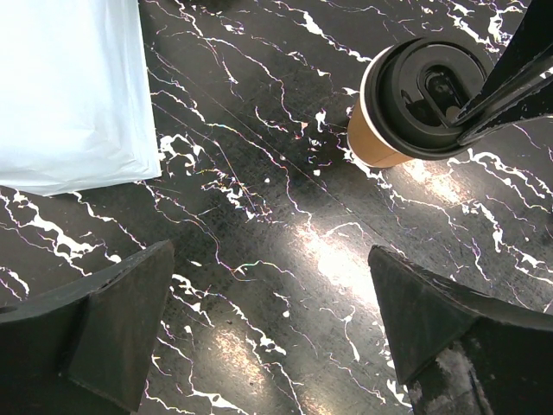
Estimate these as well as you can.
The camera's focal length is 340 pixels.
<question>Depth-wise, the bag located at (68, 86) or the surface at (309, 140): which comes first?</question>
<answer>bag located at (68, 86)</answer>
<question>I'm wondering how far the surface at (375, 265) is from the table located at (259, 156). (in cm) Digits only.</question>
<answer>21</answer>
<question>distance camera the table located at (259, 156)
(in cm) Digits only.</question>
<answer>33</answer>
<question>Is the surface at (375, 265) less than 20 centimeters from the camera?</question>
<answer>Yes.</answer>
